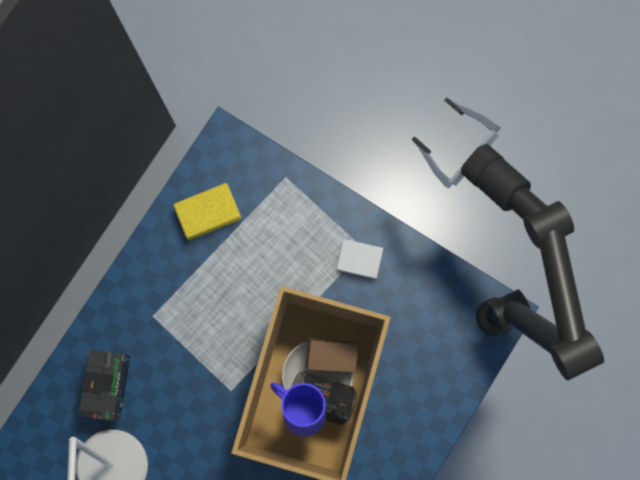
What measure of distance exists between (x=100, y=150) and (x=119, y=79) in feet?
0.691

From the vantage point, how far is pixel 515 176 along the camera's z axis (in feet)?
5.488

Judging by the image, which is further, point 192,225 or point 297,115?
point 297,115

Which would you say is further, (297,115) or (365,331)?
(297,115)

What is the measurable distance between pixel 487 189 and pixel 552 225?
0.125m

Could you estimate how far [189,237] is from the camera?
2.038m

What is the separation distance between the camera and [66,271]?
2.593m

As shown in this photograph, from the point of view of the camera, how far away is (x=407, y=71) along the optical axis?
2.762 metres

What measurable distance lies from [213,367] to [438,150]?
987 millimetres

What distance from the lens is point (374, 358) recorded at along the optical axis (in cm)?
182.4

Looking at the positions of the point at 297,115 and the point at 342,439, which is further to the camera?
the point at 297,115

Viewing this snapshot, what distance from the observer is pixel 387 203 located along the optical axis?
8.888 feet

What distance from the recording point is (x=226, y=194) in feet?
6.721

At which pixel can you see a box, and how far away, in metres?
(359, 259), 2.045 metres

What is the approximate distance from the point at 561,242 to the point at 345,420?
1.815ft

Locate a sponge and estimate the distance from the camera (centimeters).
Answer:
(207, 212), 204.3 centimeters

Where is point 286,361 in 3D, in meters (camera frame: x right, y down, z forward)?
(-0.064, 0.232, 2.003)

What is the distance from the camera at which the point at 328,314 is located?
6.727 feet

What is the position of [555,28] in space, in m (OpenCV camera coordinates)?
(0.623, -0.560, 2.779)
